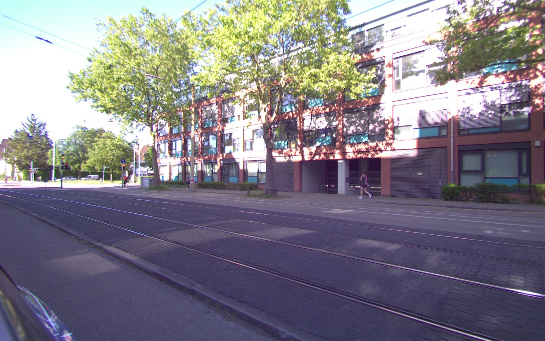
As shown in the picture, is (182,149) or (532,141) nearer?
(532,141)

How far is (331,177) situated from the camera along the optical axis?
27458 mm

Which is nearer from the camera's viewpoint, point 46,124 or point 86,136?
point 86,136

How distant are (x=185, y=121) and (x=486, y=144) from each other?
26447 mm

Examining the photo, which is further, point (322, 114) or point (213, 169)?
point (213, 169)

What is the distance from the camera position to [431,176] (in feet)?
58.3

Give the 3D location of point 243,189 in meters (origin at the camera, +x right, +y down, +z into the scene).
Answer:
(-2.33, 1.85, 26.98)

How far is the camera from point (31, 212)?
1067cm

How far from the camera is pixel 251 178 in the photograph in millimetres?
28777

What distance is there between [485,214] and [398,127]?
9.37 metres

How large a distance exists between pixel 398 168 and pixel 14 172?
331 feet

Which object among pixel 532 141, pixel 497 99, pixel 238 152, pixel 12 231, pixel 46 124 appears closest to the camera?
pixel 12 231

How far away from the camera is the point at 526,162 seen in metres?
15.0

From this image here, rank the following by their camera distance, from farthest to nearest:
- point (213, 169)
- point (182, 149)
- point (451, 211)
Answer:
point (182, 149) > point (213, 169) > point (451, 211)

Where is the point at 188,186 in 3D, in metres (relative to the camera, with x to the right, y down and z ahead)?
(-9.39, 1.97, 33.36)

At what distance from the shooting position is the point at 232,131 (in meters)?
30.6

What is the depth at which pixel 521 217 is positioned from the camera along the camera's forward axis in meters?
10.5

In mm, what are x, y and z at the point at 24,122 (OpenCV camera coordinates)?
(-66515, -12356, 77360)

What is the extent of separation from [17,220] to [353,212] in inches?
466

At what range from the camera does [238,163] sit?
30102mm

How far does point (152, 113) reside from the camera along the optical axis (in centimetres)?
3062

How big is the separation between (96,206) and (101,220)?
196 inches

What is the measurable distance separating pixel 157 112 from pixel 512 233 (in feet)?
106
